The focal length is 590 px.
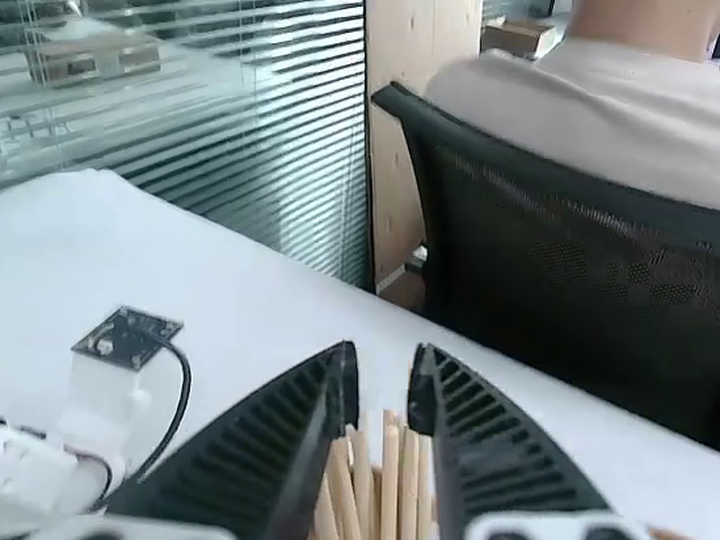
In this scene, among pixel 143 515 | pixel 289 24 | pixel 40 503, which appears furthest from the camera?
pixel 289 24

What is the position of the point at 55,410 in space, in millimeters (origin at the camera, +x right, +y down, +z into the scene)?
(-211, 98, 424)

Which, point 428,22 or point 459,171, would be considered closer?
point 459,171

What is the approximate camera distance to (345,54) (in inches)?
44.79

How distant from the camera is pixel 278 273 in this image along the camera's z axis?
579 mm

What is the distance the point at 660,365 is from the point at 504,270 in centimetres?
17.1

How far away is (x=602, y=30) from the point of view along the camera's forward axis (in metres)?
0.53

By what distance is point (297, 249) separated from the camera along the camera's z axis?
1.24 metres

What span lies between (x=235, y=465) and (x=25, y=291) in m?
0.51

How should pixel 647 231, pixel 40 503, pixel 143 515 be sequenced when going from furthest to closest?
pixel 647 231, pixel 40 503, pixel 143 515

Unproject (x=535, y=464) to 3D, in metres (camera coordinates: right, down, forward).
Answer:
(0.027, 0.030, 0.092)

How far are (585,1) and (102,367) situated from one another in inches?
19.76

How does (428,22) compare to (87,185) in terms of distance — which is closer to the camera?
(87,185)

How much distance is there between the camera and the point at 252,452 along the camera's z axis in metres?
0.10

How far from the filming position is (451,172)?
57.3 centimetres

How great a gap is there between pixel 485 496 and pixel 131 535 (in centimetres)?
4.8

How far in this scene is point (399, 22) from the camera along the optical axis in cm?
107.4

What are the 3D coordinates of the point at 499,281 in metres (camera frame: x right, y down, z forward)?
(0.146, 0.012, 0.615)

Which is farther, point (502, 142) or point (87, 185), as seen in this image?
point (87, 185)

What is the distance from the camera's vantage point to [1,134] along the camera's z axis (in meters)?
0.73

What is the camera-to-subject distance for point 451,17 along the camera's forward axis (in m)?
1.19

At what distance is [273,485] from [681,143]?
476mm

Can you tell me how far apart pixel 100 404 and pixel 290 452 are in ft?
0.77
